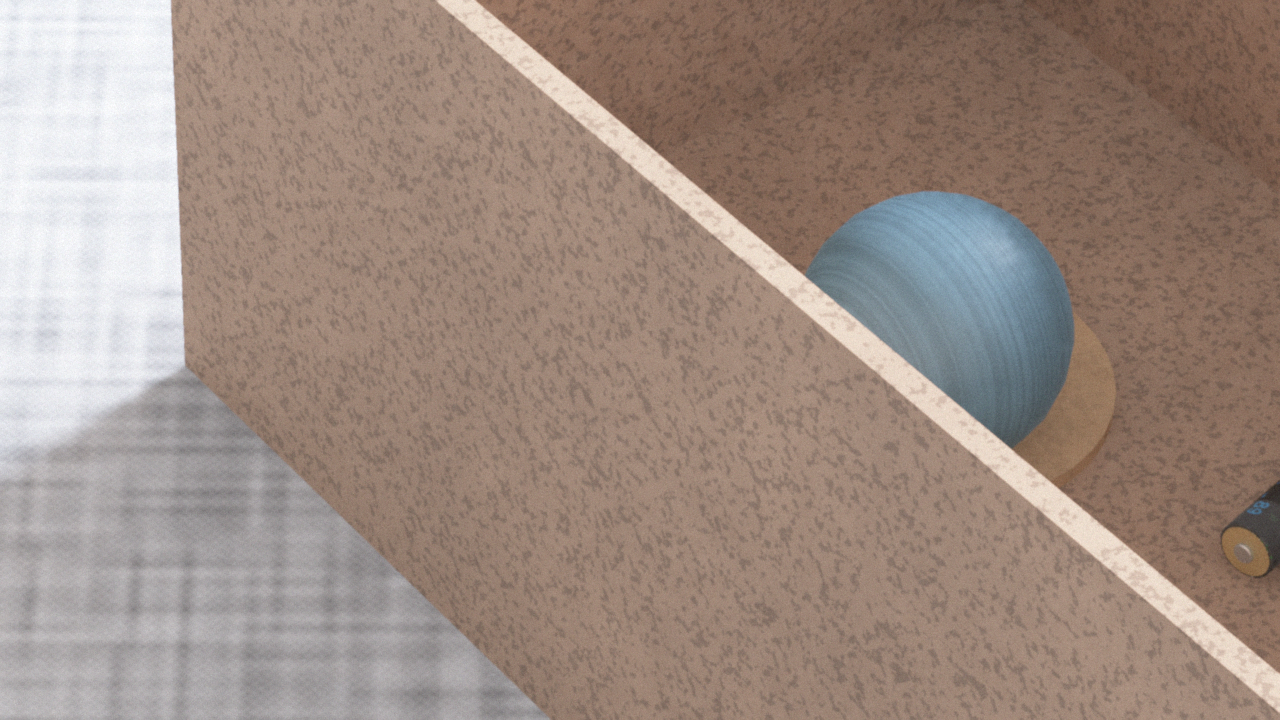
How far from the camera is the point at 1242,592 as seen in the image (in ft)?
3.53

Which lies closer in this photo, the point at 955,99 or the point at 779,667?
the point at 779,667

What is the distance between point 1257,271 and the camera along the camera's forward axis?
1.16 meters

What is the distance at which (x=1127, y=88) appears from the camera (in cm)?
121.1

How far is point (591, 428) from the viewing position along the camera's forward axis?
0.97 metres

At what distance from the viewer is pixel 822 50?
1203mm

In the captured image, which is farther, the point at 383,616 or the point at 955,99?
the point at 955,99

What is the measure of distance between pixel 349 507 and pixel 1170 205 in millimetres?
230

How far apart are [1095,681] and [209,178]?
29.8 cm

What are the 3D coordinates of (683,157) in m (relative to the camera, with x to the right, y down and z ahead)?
(0.011, -0.050, 1.184)

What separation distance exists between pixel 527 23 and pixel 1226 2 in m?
0.18

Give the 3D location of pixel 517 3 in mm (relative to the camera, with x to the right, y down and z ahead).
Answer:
(-29, -84, 1118)

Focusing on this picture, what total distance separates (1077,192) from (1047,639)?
12.99 inches

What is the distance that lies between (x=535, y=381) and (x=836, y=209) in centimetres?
20.3

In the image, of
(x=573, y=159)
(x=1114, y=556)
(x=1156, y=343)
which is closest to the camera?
(x=1114, y=556)

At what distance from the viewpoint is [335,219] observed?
1.03m

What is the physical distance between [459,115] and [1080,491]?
20.7 centimetres

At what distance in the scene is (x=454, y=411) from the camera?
1.02 meters

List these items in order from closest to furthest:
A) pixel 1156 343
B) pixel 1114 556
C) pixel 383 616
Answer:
pixel 1114 556 < pixel 383 616 < pixel 1156 343

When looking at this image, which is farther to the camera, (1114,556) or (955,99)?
(955,99)

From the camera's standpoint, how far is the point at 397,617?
1.06 metres

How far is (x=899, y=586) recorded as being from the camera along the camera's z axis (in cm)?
89.9

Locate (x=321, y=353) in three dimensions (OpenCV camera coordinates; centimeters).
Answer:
(-7.1, -0.1, 106.2)
